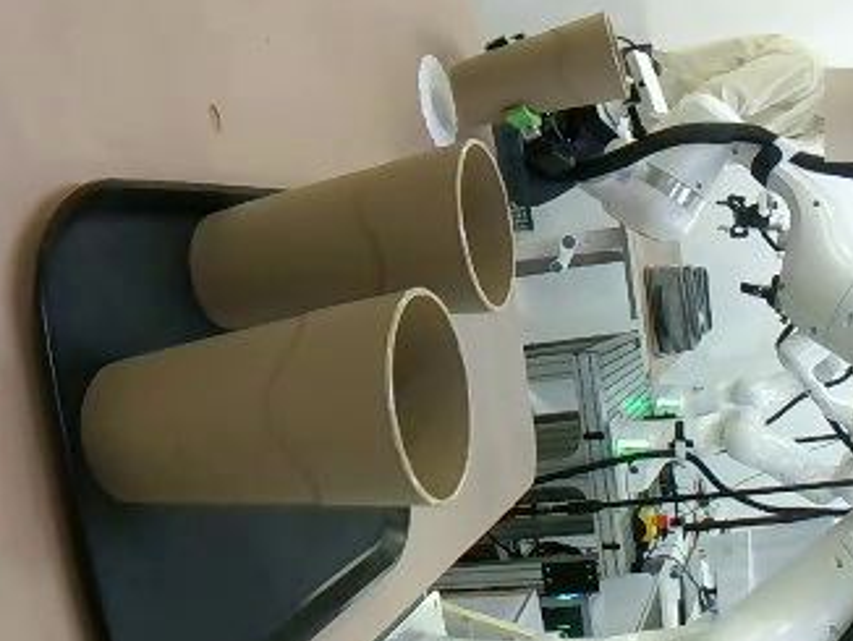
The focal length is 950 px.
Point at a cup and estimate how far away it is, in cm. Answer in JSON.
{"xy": [328, 406], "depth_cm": 33.8}
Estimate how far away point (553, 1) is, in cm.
328.6
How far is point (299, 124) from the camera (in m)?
0.62
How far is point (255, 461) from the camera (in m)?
0.36
